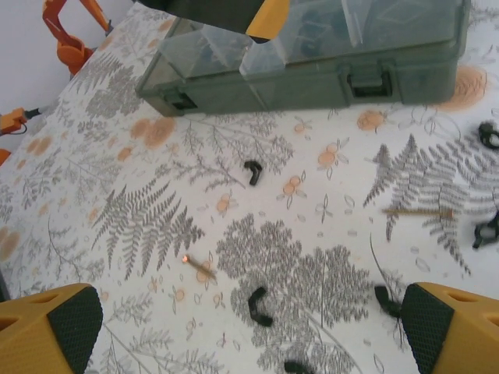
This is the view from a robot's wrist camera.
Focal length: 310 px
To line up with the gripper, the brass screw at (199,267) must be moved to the right in this image.
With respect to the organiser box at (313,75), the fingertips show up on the left side of the frame.
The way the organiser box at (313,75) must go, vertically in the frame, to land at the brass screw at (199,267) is down.
